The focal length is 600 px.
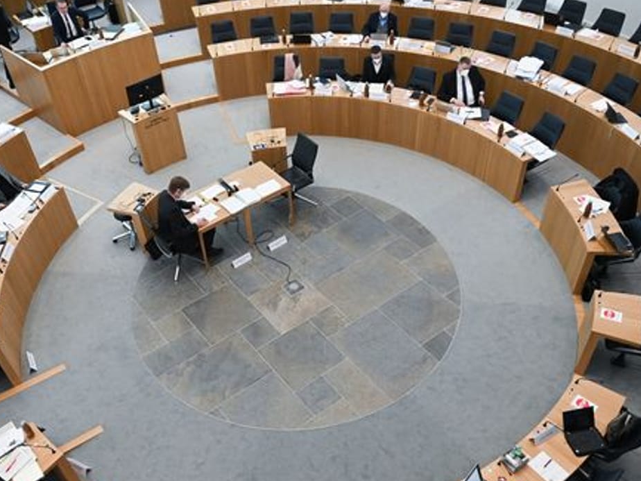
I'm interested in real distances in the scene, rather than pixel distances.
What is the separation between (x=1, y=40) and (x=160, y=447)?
10.2m

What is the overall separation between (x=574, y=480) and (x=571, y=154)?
6676 mm

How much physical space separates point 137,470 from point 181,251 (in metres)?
3.23

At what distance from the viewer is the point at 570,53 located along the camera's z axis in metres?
12.2

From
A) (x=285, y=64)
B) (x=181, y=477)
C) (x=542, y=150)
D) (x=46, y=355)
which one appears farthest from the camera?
(x=285, y=64)

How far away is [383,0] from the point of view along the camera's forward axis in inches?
539

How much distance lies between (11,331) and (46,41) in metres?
8.44

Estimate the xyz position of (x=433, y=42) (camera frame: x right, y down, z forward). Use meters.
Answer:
(2.30, -4.03, 12.38)

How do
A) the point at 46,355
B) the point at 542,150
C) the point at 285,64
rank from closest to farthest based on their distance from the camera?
the point at 46,355
the point at 542,150
the point at 285,64

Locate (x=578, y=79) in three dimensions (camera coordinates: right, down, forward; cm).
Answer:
(490, -307, 1172)

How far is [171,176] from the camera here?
1124 centimetres

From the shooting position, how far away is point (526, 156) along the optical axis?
9.91m

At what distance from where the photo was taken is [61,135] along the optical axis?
12055 millimetres

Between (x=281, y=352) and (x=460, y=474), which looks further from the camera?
(x=281, y=352)

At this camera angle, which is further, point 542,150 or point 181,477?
point 542,150

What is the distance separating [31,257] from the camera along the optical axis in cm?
888

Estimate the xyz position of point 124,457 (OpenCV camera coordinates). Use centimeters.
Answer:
(-232, 257, 701)

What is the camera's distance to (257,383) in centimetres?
781

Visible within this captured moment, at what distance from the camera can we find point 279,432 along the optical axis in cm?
729

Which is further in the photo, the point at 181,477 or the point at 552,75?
the point at 552,75

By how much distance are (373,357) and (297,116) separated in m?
5.67

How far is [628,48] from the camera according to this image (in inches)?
456

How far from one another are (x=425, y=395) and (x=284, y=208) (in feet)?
13.9
